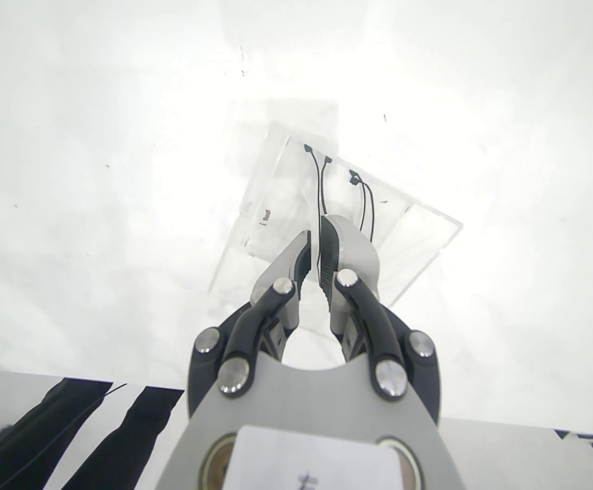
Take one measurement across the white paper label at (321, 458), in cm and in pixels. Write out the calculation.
Actual span: about 3.6 cm
Endpoints: (230, 458), (400, 458)
Span in the image = 400 - 230 = 170 px
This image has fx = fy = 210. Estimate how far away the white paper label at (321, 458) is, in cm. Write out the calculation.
Distance from the camera = focal length * actual span / span in the image = 210 * 3.6 / 170 = 4.4 cm
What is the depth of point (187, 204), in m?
0.134
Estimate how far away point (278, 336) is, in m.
0.079
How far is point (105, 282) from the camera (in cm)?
16.3
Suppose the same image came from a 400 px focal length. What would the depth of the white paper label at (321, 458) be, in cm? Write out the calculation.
Distance from the camera = focal length * actual span / span in the image = 400 * 3.6 / 170 = 8.5 cm
